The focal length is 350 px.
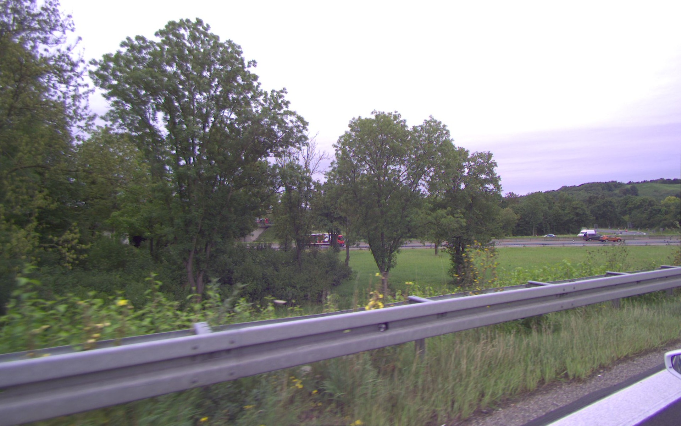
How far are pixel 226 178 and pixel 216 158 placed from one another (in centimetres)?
285

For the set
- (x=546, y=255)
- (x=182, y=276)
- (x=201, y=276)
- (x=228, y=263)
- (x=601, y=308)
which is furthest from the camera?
(x=546, y=255)

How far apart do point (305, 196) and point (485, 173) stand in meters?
19.2

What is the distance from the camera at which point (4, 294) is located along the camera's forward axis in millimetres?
14669

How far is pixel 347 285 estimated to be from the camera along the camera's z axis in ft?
114

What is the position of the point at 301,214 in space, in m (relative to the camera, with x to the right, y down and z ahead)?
(-3.74, -0.13, 31.54)

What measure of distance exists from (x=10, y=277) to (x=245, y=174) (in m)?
12.6

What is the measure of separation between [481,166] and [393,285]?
584 inches

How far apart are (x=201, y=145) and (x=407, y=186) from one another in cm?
1553

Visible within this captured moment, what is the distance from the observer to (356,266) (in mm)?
49417

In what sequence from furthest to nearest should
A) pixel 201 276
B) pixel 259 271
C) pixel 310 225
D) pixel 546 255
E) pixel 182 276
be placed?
pixel 546 255
pixel 310 225
pixel 259 271
pixel 182 276
pixel 201 276

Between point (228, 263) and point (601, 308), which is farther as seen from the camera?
point (228, 263)

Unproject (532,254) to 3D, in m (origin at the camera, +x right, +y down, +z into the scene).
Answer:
(30.58, 6.09, 56.47)

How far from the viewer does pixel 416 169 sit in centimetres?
2712

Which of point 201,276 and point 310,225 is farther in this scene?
point 310,225

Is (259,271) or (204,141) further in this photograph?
(259,271)

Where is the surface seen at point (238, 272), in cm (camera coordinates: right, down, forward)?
(-819, 429, 2727)

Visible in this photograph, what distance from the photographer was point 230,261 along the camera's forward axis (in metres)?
30.8

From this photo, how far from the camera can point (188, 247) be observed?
905 inches

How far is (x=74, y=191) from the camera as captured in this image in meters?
30.8

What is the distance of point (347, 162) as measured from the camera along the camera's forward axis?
29.1m

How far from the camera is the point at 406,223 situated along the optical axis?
97.2 ft

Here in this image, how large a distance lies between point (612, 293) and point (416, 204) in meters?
25.4
